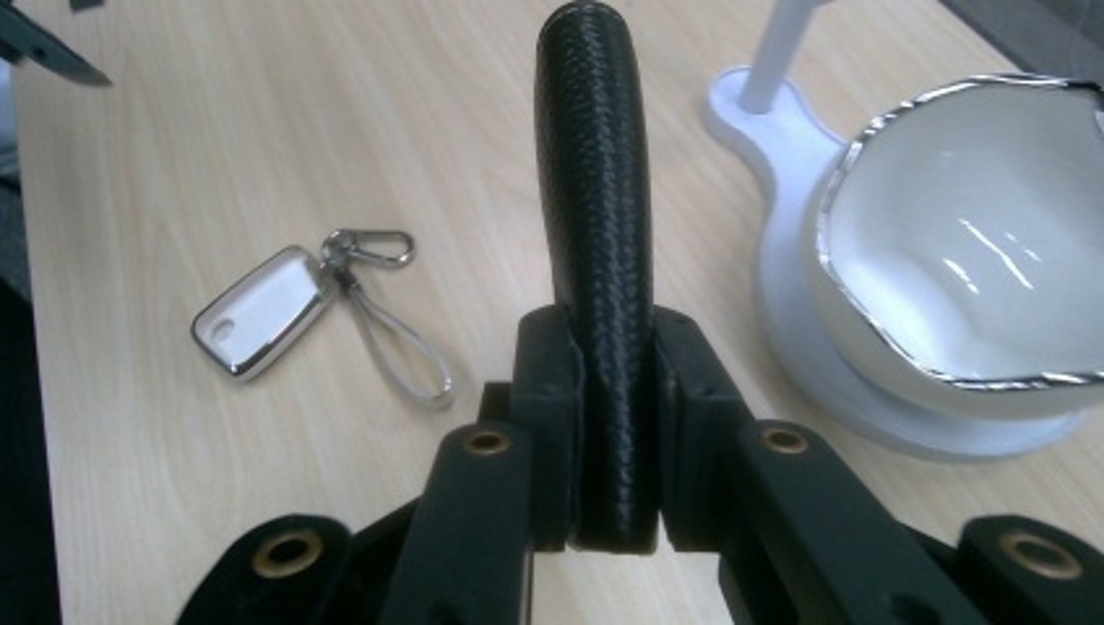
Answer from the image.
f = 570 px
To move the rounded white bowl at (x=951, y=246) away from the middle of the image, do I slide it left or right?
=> Right.
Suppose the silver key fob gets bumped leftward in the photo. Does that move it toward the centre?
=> No.
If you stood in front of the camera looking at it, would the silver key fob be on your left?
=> No.
